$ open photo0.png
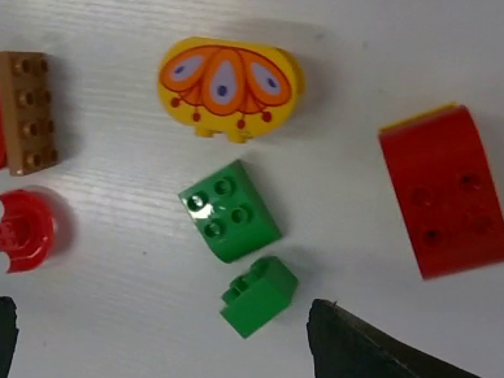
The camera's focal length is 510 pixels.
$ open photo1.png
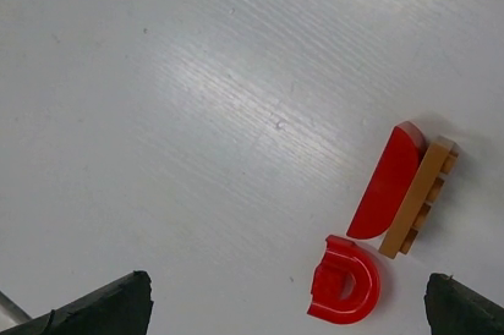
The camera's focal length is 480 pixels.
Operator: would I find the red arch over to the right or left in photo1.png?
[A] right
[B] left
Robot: [A] right
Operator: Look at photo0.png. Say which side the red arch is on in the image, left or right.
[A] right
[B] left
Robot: [B] left
